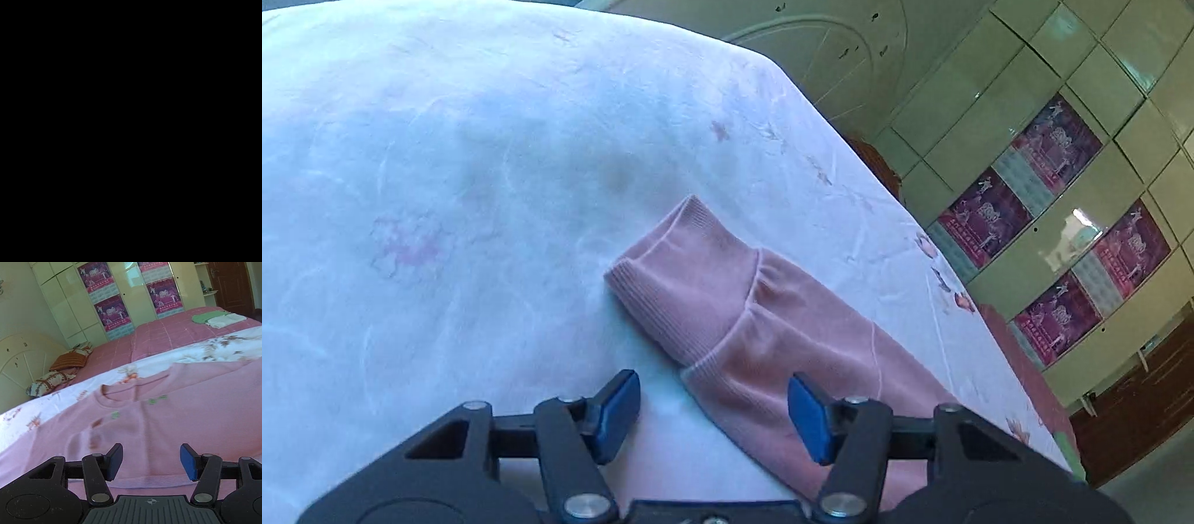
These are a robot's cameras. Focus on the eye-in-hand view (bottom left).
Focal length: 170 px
Prompt: What's the range from the camera to pixel <163, 312> in m? Digits only.
Response: 2.21

Prompt: Estimate the camera's range to the pink sweater at pixel <175, 412>. Give it in m. Digits only.
Response: 0.25

Prompt: Distance of pixel <256, 406> from the lens in m? Digits only.
Response: 0.19

Prompt: What depth would a depth sensor at the camera report for pixel <239, 299> in m? Digits only.
Response: 2.33

Prompt: Is pixel <191, 338> or is pixel <100, 447> the farther one from the camera?
Response: pixel <191, 338>

Prompt: How long would a straight line from the pink sweater at pixel <175, 412> to pixel <51, 319> be in m? Digits only.
Response: 2.45

Prompt: what is distance of pixel <242, 285> to the camera
Give it in m. Digits only.
Response: 2.17

